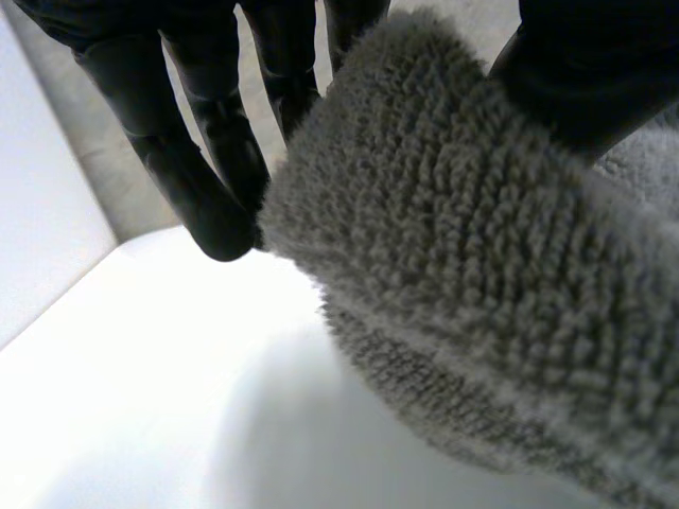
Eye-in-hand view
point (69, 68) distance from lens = 56.8 centimeters
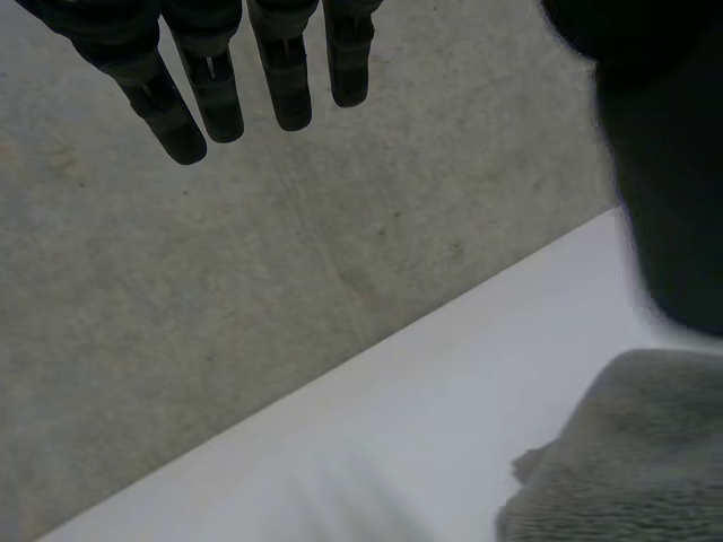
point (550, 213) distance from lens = 80.3 centimeters
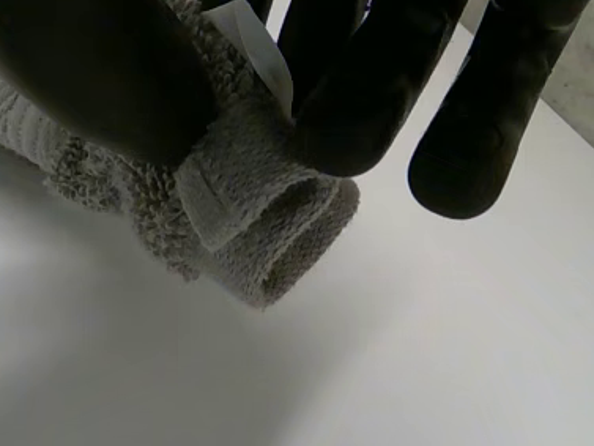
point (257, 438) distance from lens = 18.2 centimeters
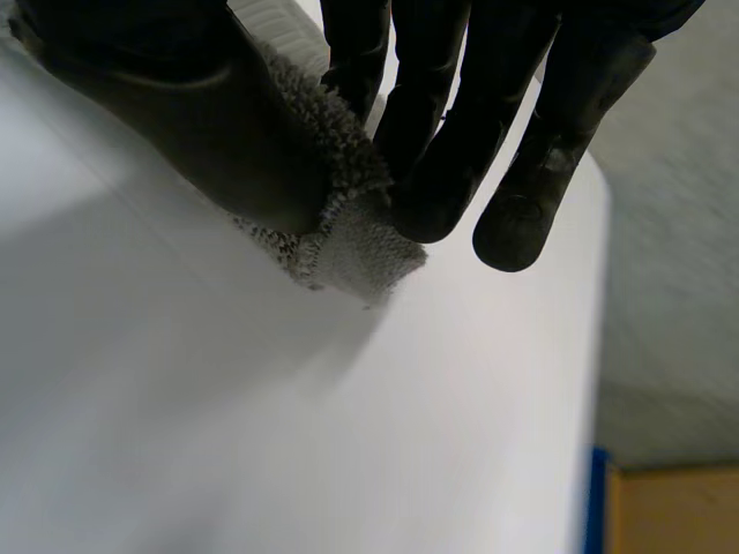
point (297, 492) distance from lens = 18.5 centimeters
